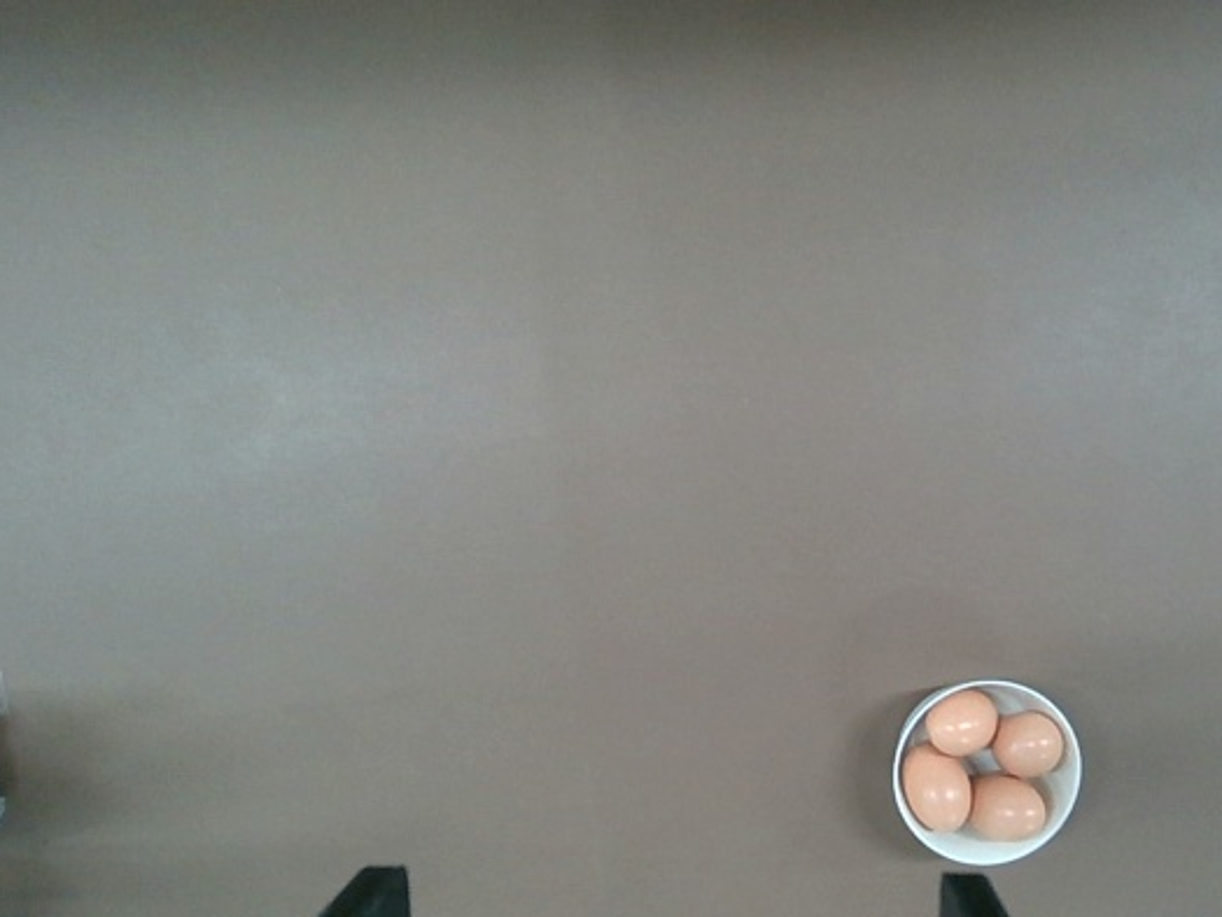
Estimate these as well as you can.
(1) Would the orange-brown egg at (x=936, y=782) make it through a 1.8 cm-wide passage? Write 1 for yes and 0 for no.
Solution: 0
